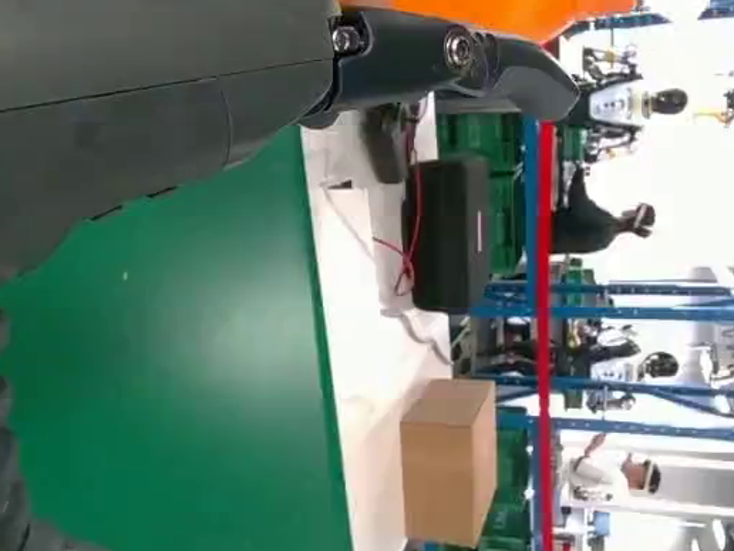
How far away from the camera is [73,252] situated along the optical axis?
39.4 cm

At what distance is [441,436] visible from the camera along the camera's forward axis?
0.97 meters

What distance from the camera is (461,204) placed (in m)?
0.97

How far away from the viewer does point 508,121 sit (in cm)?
230.2

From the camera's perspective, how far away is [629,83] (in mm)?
3489

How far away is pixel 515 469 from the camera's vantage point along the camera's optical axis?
8.868 ft

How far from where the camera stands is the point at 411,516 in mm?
1014

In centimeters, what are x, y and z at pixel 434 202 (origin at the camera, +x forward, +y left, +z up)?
(97.7, -11.1, 11.7)

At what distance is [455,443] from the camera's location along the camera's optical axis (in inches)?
38.03

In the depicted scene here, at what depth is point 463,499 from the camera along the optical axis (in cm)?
97.7

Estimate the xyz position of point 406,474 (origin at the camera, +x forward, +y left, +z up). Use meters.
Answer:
(1.002, -0.066, -0.327)
